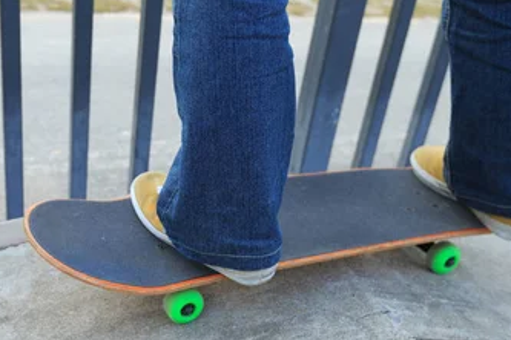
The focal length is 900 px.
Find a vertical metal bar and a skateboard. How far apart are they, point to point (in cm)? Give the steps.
Vertical metal bar: at (13, 63), depth ≈ 140.8 cm
Skateboard: at (304, 233), depth ≈ 132.4 cm
Offset across the image ≈ 51.5 cm
Depth offset = 140.8 − 132.4 = 8.4 cm
Total distance = √(offset across the image² + depth offset²) = √(51.5² + 8.4²) = 52.2 cm
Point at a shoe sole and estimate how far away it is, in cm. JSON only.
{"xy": [479, 215], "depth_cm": 136.7}
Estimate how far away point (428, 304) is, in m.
1.347
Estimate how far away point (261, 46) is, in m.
1.030
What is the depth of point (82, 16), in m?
1.401
